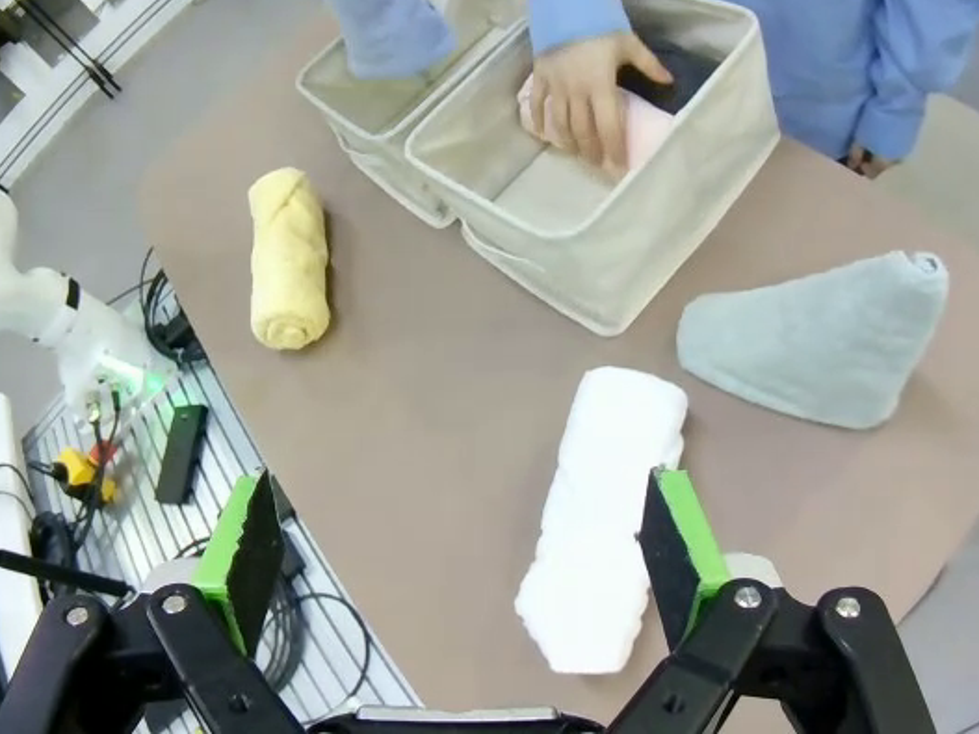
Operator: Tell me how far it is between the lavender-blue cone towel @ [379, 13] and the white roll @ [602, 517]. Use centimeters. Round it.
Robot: Roughly 47 cm.
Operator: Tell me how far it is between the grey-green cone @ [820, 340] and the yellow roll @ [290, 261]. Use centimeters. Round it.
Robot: Roughly 52 cm.
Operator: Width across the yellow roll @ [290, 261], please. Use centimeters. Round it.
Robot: 9 cm
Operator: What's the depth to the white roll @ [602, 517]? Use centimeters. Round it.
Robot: Depth: 43 cm.
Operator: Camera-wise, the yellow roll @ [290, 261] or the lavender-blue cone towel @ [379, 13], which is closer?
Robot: I'd say the lavender-blue cone towel.
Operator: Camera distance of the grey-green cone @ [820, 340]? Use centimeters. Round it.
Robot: Its depth is about 38 cm.
